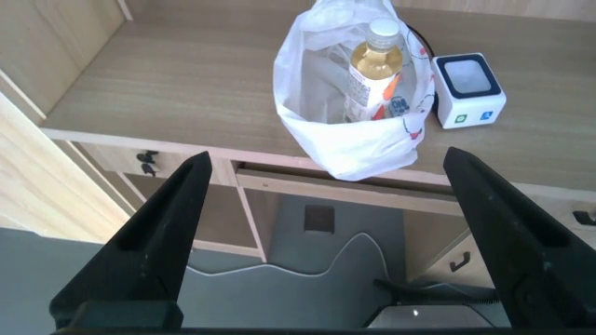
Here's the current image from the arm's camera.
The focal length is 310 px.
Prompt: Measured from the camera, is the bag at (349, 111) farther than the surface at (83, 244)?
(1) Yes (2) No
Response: 2

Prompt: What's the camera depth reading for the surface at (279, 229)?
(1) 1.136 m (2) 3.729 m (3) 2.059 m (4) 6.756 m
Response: 1

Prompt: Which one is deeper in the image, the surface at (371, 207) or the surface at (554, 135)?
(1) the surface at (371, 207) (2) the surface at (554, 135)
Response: 1

